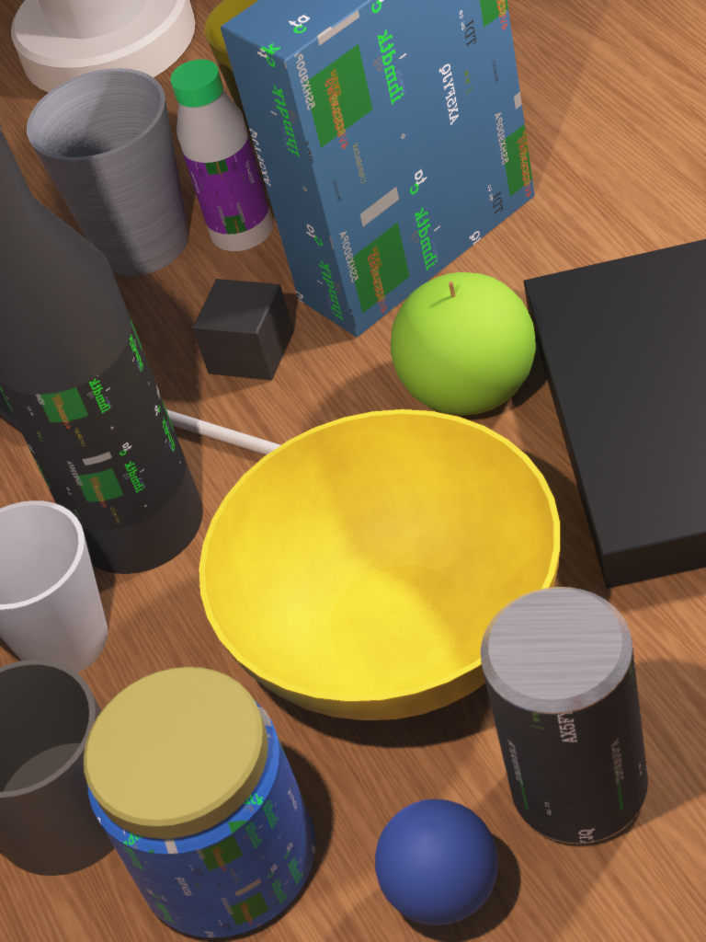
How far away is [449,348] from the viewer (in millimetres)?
974

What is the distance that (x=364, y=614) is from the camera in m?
0.945

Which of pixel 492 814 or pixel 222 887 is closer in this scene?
pixel 222 887

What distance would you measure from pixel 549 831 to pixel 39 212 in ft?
1.246

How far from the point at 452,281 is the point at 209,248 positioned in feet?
0.762

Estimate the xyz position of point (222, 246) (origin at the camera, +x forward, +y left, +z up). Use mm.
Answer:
(1162, 86, 147)

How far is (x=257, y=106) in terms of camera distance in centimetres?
98.9

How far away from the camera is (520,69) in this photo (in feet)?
4.032

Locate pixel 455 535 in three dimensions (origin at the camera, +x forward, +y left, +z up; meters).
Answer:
(0.957, -0.055, -0.035)

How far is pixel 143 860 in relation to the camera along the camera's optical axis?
78.7cm

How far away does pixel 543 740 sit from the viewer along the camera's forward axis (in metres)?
0.769

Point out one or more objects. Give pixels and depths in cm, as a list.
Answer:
- ball (436,862): 78.7 cm

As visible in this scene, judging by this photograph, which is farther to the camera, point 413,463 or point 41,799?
point 413,463

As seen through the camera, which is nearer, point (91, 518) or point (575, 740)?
point (575, 740)

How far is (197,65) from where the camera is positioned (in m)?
1.085

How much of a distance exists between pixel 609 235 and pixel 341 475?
26.3 centimetres

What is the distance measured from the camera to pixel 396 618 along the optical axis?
3.080ft

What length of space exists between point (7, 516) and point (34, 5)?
1.782ft
